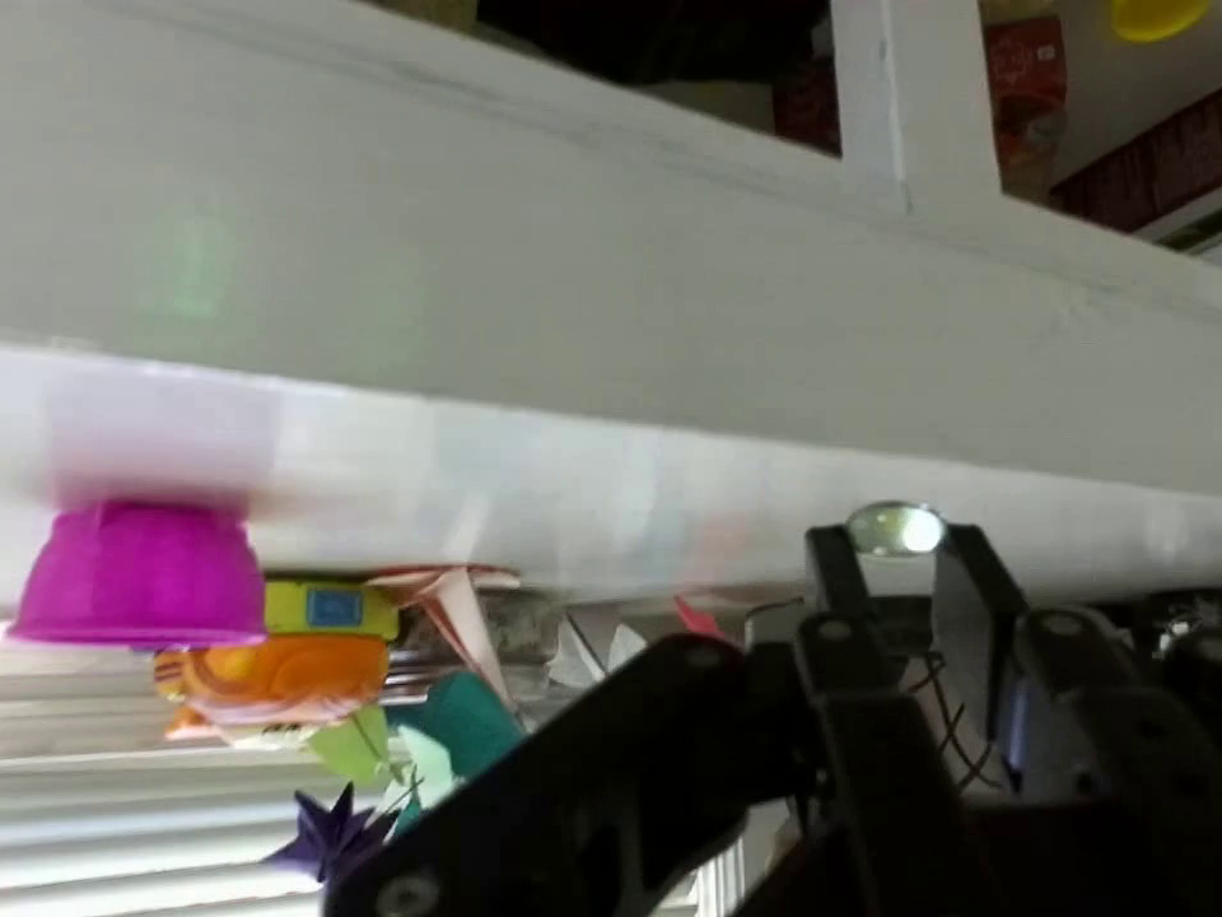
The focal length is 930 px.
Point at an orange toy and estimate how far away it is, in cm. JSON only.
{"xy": [292, 679], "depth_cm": 37.5}
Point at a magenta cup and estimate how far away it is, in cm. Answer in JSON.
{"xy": [144, 577], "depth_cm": 23.2}
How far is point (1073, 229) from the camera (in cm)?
31.6
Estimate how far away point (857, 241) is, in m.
0.23
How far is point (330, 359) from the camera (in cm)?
15.6
